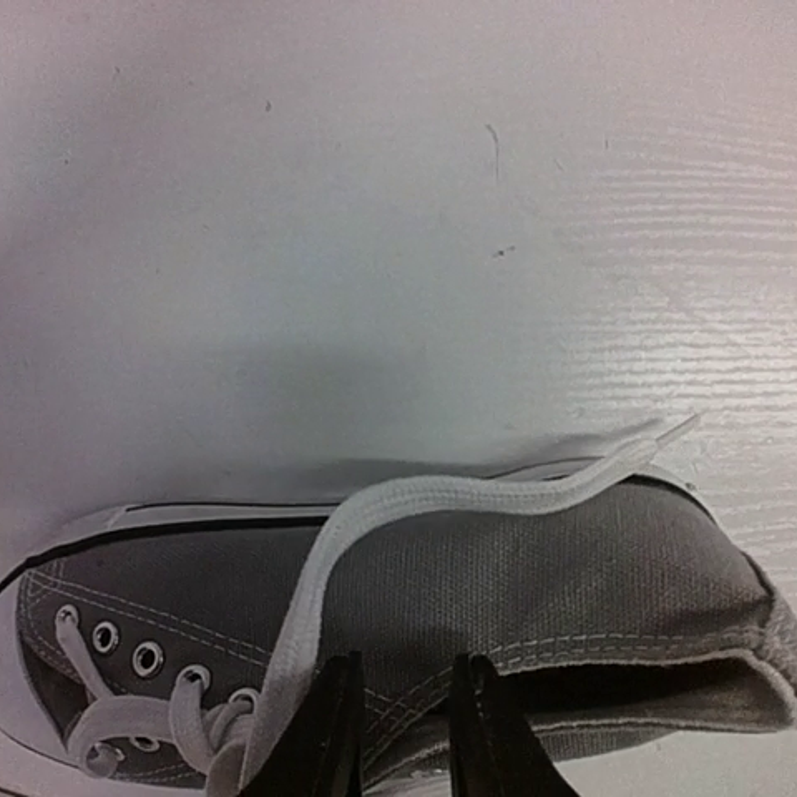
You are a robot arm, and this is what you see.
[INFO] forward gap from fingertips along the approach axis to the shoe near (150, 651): 17 mm.
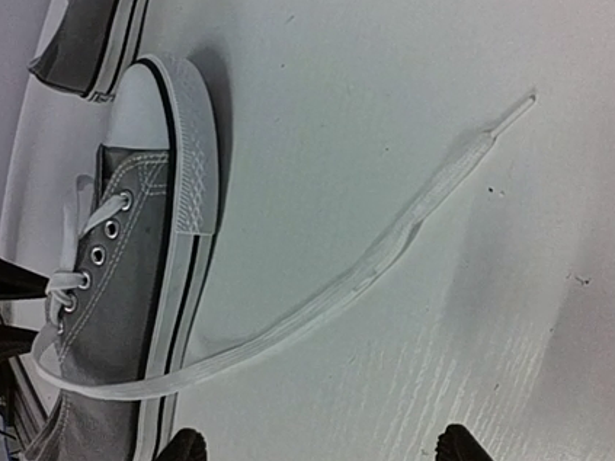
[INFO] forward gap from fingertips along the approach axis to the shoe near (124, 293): 126 mm.
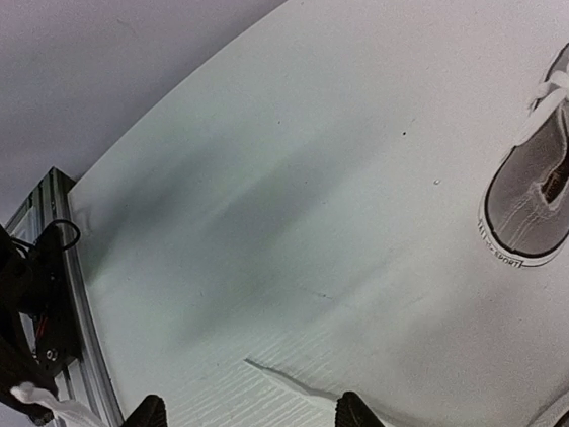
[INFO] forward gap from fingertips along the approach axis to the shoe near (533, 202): 63 mm.
